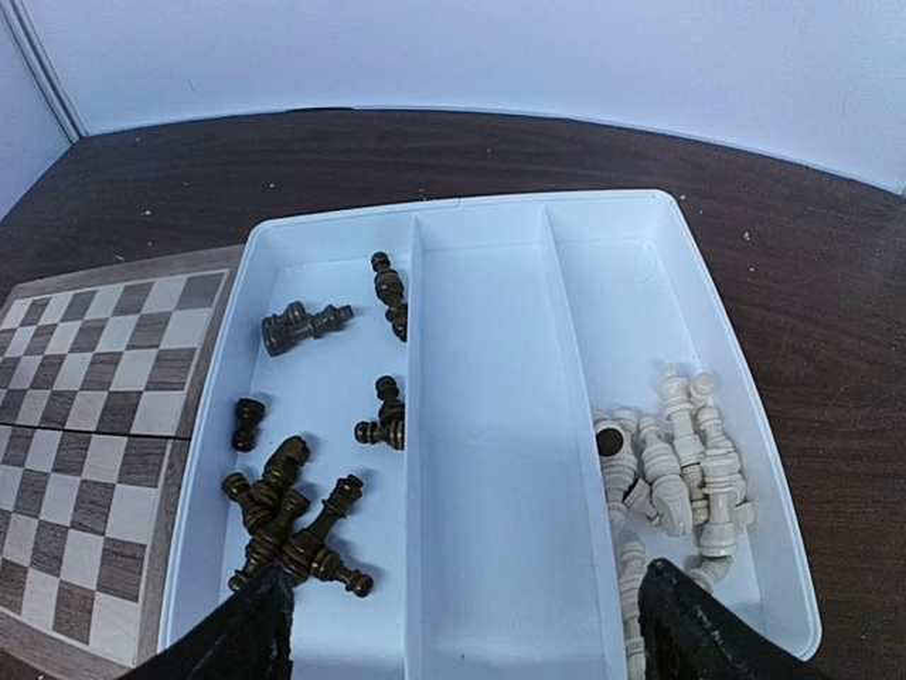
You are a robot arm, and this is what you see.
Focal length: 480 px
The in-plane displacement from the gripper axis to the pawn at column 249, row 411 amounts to 114 mm to the left and 45 mm down.
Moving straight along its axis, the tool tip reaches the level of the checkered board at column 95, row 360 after 162 mm.
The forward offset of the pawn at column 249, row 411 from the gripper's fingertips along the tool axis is 138 mm.
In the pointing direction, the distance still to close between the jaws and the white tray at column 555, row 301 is 191 mm.
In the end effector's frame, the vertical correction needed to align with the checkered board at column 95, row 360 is 30 mm down.
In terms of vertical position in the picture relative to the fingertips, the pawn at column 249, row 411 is further up.
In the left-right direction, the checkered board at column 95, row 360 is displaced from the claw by 242 mm to the left.
